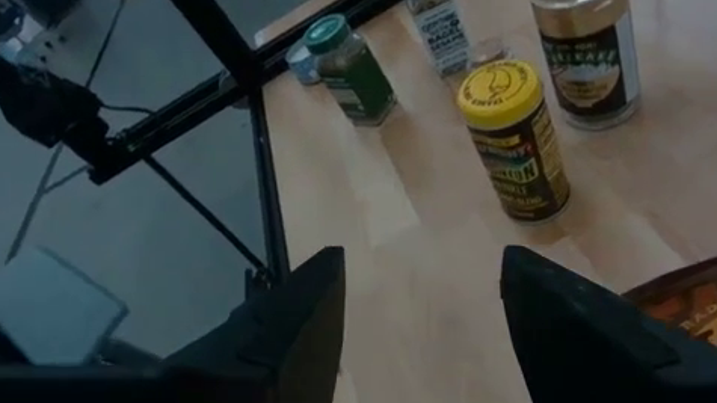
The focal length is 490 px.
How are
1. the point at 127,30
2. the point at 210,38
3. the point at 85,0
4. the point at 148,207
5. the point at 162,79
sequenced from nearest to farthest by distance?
the point at 210,38, the point at 148,207, the point at 162,79, the point at 127,30, the point at 85,0

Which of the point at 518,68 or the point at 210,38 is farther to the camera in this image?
the point at 210,38

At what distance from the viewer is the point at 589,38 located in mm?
303

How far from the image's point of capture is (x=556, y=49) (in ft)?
1.06

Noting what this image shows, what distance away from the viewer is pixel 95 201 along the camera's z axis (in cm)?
255.1

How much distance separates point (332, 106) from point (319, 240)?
0.637 ft

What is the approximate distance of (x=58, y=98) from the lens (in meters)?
0.65

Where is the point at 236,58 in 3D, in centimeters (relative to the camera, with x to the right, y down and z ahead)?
(-16.2, -19.1, 65.0)

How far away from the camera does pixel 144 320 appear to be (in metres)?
1.74

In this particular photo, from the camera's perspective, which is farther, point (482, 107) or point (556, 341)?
point (482, 107)

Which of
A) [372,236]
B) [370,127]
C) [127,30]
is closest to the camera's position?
[372,236]

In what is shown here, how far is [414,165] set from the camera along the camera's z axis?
0.44 metres

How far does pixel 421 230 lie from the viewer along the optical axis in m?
0.39

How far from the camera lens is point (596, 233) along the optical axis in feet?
1.03

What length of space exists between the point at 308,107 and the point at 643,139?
14.56 inches

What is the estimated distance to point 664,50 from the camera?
380 millimetres

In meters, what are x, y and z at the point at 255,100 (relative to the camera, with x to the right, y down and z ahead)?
(-0.139, -0.138, 0.667)

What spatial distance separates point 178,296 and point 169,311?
0.06 meters

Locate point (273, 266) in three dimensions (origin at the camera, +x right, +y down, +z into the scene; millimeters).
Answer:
(-75, 57, 443)

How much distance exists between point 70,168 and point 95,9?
290.0cm

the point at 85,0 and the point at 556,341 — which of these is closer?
the point at 556,341

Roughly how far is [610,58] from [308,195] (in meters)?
0.29

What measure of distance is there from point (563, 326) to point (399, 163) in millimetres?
376
